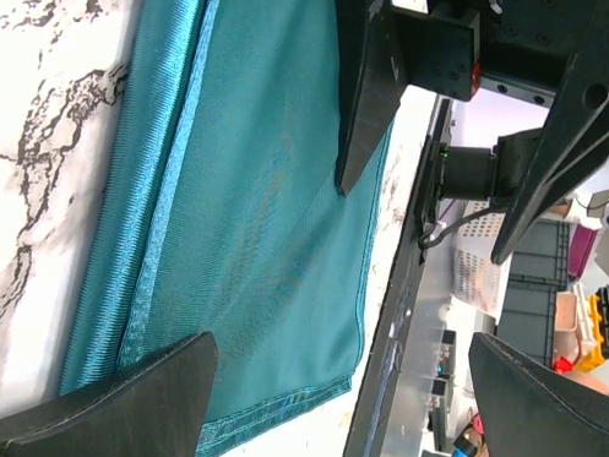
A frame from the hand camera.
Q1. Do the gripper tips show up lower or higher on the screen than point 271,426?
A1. Higher.

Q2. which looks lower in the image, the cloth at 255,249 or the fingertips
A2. The fingertips.

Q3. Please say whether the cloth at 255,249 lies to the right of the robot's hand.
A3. No.

